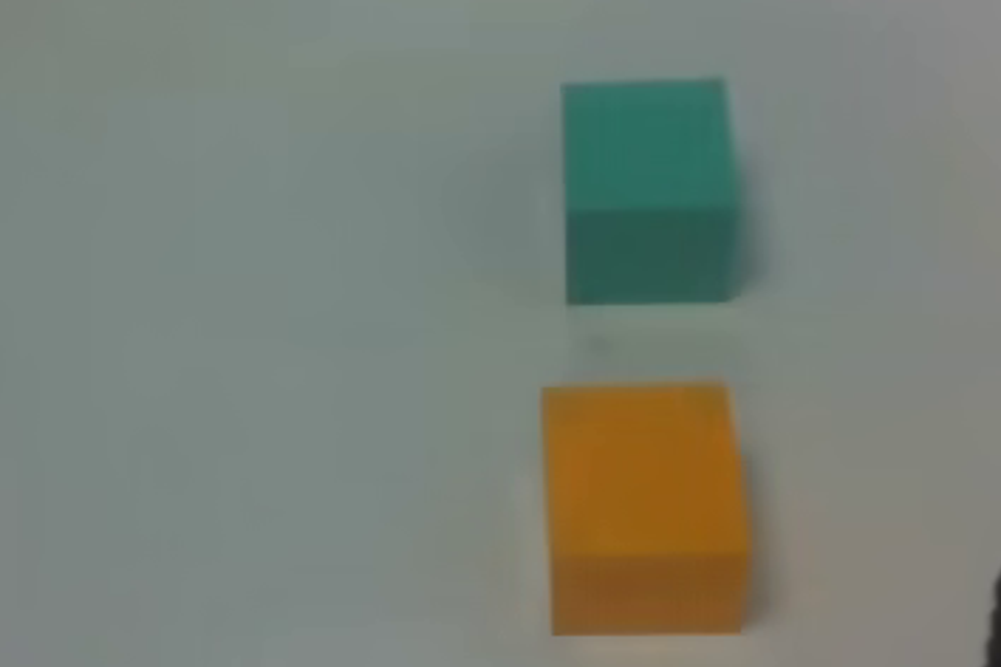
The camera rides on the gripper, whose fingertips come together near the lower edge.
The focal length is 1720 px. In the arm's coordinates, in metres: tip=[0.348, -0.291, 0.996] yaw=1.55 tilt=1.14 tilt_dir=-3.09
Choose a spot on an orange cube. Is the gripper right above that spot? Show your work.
Orange cube: pixel (646, 507)
Going straight down, the gripper lands: below the picture
Error right in the picture ≈ 0.047 m
Error up in the picture ≈ 0.132 m
Picture right, in the arm's axes = (cos(yaw), sin(yaw)) = (cos(1.55), sin(1.55)) = (0.021, 1.000)
Picture up, in the arm's axes = (-sin(yaw), cos(yaw)) = (-1.000, 0.021)
Move = error right * picture right + error up * picture up = 0.047 * (0.021, 1.000) + 0.132 * (-1.000, 0.021) = (-0.131, 0.050) m
Goal = tip + move = (0.348, -0.291) + (-0.131, 0.050) = (0.217, -0.241) m
Length of the move = sqrt((-0.131)^2 + 0.050^2) = 0.140 m
Lined up (within 0.02 m)? 0.140 >= 0.02, so no
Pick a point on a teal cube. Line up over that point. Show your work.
Teal cube: pixel (651, 193)
Going straight down, the gripper lands: below the picture
Error right in the picture ≈ 0.061 m
Error up in the picture ≈ 0.209 m
Picture right, in the arm's axes = (cos(yaw), sin(yaw)) = (cos(1.55), sin(1.55)) = (0.021, 1.000)
Picture up, in the arm's axes = (-sin(yaw), cos(yaw)) = (-1.000, 0.021)
Move = error right * picture right + error up * picture up = 0.061 * (0.021, 1.000) + 0.209 * (-1.000, 0.021) = (-0.208, 0.065) m
Goal = tip + move = (0.348, -0.291) + (-0.208, 0.065) = (0.140, -0.226) m
Length of the move = sqrt((-0.208)^2 + 0.065^2) = 0.218 m
Lined up before moving (within 0.02 m)? 0.218 >= 0.02, so no
